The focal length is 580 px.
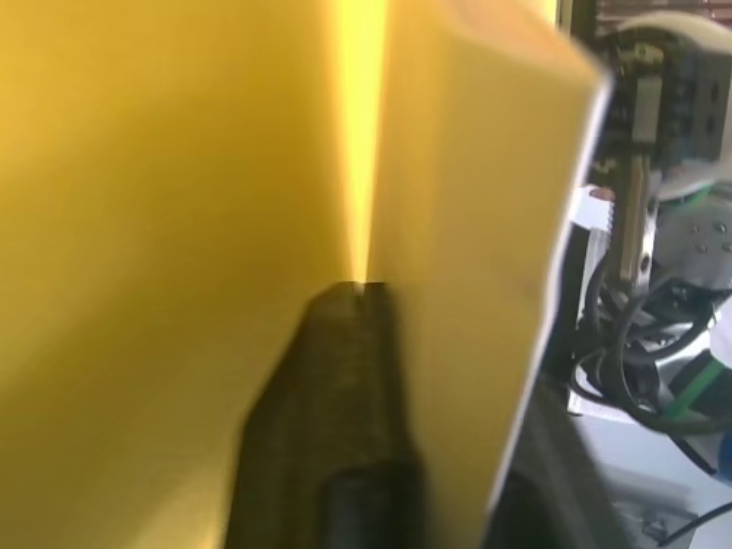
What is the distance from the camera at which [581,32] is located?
204 mm

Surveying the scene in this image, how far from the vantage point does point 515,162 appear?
5.0cm

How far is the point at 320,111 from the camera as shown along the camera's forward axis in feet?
0.312

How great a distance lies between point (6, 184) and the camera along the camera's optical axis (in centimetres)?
6.0

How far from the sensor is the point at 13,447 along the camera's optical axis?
7.0 centimetres

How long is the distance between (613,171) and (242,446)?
0.547 feet

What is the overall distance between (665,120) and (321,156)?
0.429ft

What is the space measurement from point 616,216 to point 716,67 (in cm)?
5.4

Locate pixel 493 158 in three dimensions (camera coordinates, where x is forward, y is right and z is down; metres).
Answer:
(0.052, 0.012, -0.011)

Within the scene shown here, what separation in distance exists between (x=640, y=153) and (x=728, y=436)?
0.230 metres

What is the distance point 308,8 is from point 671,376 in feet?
1.124

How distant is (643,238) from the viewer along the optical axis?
0.196m

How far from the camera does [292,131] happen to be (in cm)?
9.0

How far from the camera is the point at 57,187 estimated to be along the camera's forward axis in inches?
2.55

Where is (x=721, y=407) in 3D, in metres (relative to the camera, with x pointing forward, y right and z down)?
(0.342, 0.205, 0.076)

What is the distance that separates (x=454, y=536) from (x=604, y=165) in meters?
0.162

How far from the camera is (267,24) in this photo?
0.277ft

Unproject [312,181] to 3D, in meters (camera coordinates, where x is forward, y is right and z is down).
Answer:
(0.095, -0.009, -0.016)
